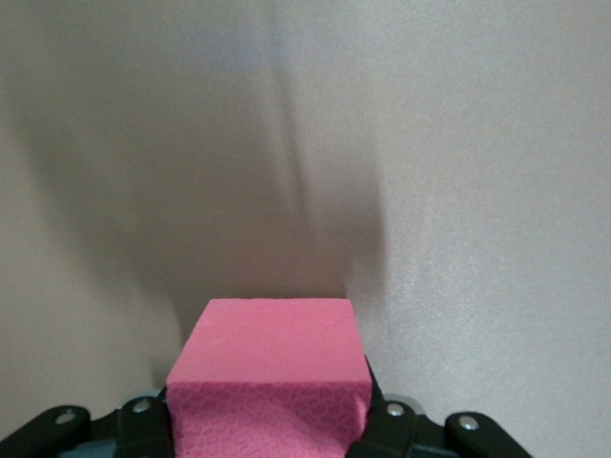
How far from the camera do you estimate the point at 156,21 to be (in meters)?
0.152

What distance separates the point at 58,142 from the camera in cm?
16.4

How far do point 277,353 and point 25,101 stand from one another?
147 mm

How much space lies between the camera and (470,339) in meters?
0.171

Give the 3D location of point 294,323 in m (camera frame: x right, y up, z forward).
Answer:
(-0.004, -0.035, 0.144)

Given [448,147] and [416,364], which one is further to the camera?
[416,364]

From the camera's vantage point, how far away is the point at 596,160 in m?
0.152

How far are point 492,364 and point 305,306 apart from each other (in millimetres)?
89

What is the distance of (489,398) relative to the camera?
0.578 ft

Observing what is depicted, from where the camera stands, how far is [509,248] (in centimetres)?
16.1

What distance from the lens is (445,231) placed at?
16.2 centimetres

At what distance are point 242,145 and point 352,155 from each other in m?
0.045

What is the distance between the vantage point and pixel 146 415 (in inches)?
4.29

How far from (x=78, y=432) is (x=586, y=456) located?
0.212 meters

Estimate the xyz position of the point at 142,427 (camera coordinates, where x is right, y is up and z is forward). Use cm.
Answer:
(-4.3, -5.3, 10.2)

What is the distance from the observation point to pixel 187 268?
17.2cm

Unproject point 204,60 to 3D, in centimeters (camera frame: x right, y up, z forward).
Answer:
(-4.0, 6.6, 15.4)

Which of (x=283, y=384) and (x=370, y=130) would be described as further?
(x=370, y=130)

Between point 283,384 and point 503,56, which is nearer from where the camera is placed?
point 283,384

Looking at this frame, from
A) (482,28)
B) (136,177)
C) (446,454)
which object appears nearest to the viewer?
(446,454)

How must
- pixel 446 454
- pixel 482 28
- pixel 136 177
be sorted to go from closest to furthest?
pixel 446 454
pixel 482 28
pixel 136 177

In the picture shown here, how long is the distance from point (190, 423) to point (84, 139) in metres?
0.124

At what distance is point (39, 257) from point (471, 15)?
207mm
